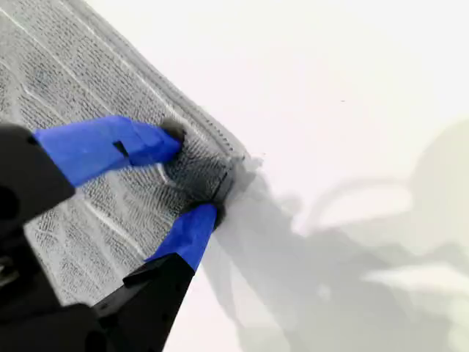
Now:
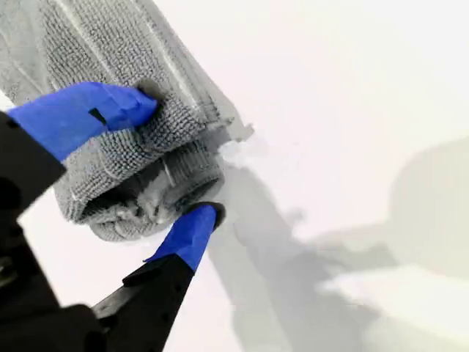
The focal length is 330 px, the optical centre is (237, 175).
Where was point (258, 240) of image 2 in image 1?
[304, 239]
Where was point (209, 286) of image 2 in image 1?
[255, 309]
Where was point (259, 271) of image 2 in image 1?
[313, 279]
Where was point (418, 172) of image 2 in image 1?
out of view
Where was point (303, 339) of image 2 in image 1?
out of view
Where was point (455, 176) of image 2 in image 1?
out of view
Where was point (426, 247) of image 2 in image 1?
out of view
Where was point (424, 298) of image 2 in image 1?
out of view
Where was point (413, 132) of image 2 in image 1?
out of view
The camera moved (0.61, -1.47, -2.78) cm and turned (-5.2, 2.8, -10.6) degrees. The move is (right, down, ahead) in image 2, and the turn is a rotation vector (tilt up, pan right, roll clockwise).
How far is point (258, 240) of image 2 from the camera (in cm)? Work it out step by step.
Match in image 1: (304, 239)
Lens distortion: small
Without the rotation = (304, 239) rotated by (5.2, -2.8, 10.6) degrees = (277, 218)
Disparity in y = 218 - 240 = -22 px
Pixels from centre = 218 - 175 = 43 px
Depth = (focal length · move down - pixels from centre · move ahead) / disparity = (330 · (-1.47) - 43 · (-2.78)) / (-22) = (-485.1 - (-119.54)) / (-22) = -365.56 / (-22) = 16.6 cm
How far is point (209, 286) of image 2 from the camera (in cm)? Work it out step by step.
Match in image 1: (255, 309)
Lens distortion: small
Without the rotation = (255, 309) rotated by (5.2, -2.8, 10.6) degrees = (217, 275)
Disparity in y = 275 - 286 = -11 px
Pixels from centre = 275 - 175 = 100 px
Depth = (focal length · move down - pixels from centre · move ahead) / disparity = (330 · (-1.47) - 100 · (-2.78)) / (-11) = (-485.1 - (-278)) / (-11) = -207.1 / (-11) = 18.8 cm
